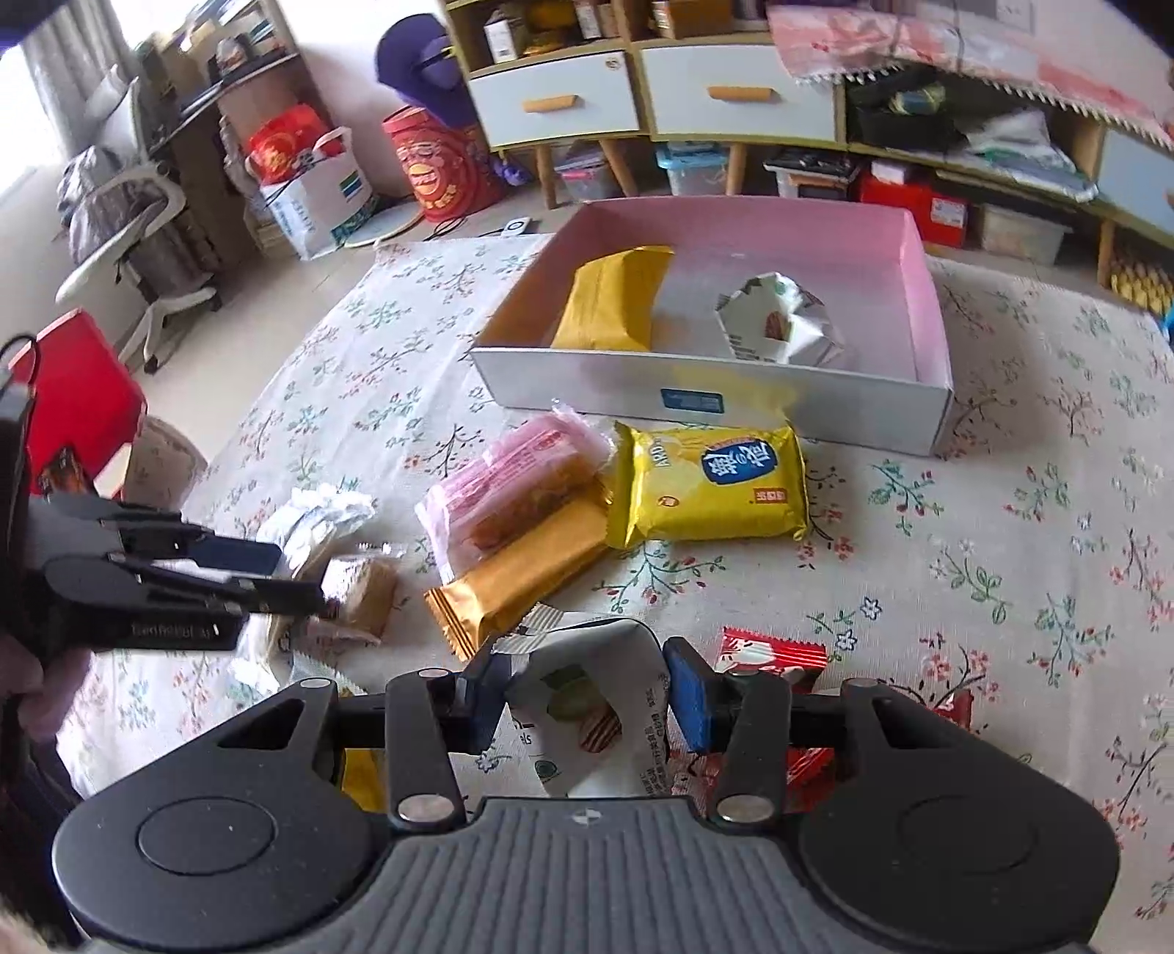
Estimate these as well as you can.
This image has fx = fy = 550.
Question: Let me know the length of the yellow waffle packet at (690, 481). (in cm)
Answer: 8.4 centimeters

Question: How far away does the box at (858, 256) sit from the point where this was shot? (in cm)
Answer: 32.9 centimeters

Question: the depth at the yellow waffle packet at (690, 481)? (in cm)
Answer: 23.0 centimeters

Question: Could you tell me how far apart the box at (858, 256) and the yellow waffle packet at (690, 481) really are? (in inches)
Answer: 9.9 inches

